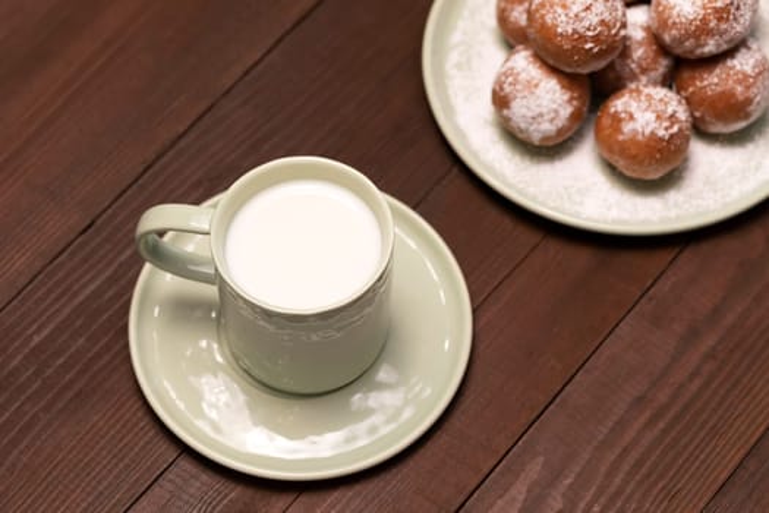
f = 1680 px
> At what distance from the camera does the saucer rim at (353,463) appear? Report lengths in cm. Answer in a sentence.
From the viewpoint of this photo, the saucer rim at (353,463) is 76.6cm away.
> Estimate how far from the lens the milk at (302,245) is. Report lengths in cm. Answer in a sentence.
From the lens, the milk at (302,245) is about 71.6cm away.
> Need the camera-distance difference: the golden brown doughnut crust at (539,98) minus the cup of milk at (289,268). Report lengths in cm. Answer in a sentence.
The golden brown doughnut crust at (539,98) is farther from the camera than the cup of milk at (289,268) by 11.3cm.
